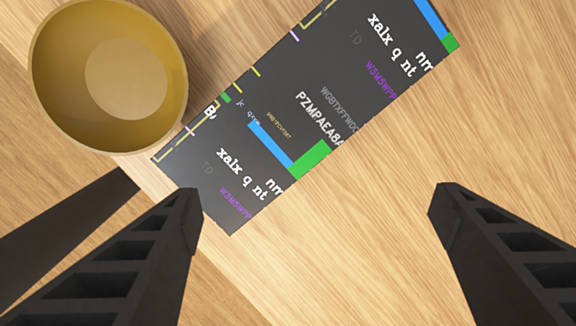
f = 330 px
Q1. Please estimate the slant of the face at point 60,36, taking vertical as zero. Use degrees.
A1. Approx. 35°

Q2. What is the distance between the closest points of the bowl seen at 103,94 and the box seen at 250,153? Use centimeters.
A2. Approx. 0.6 centimeters

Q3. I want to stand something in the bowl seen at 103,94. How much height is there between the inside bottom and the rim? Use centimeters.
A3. Approx. 3.4 centimeters

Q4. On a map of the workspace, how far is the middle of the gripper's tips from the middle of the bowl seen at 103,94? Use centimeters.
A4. Approx. 16.0 centimeters

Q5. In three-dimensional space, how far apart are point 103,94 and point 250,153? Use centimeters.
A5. Approx. 17.8 centimeters

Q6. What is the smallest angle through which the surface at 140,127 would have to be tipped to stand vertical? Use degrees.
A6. Approx. 48°

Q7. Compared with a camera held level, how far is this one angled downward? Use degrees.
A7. Approx. 74°

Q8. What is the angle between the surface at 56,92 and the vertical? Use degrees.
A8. Approx. 36°

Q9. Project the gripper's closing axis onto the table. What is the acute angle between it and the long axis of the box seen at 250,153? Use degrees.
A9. Approx. 40°

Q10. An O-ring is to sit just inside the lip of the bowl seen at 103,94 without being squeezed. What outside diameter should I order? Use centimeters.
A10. Approx. 12.8 centimeters

